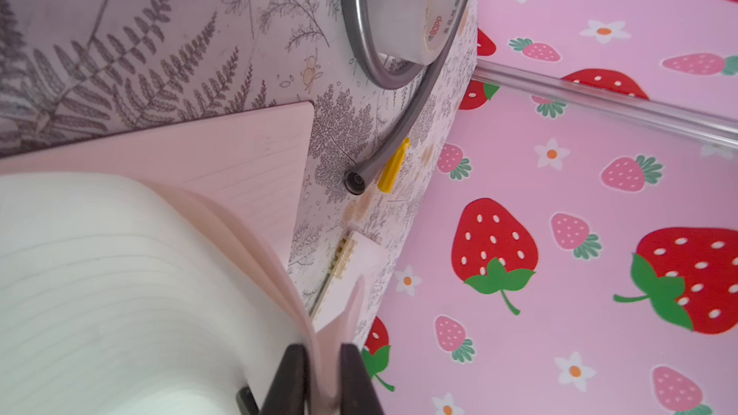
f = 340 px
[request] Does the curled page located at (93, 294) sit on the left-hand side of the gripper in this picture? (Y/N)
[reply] Y
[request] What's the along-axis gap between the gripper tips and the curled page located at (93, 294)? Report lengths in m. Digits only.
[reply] 0.030
